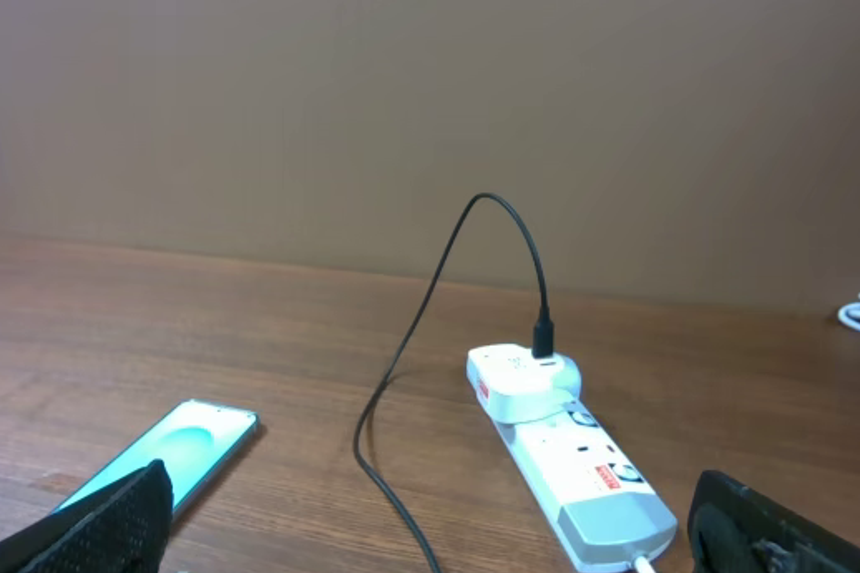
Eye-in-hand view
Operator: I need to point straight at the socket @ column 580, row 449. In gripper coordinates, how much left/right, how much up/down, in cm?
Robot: Move 9.4 cm to the right and 15.9 cm down.
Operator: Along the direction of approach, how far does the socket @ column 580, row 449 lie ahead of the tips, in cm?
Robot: Looks like 20.1 cm.
